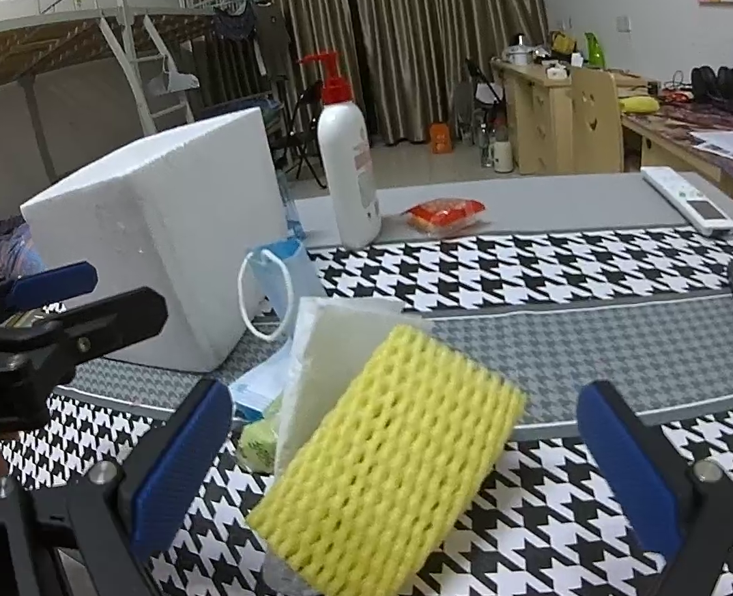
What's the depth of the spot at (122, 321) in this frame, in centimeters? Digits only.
12.8
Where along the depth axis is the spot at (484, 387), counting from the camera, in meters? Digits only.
0.158
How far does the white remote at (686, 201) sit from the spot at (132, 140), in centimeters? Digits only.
348.7
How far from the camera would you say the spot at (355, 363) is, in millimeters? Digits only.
197
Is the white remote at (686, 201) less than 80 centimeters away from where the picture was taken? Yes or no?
yes
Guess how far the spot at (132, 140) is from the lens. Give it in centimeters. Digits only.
278.2
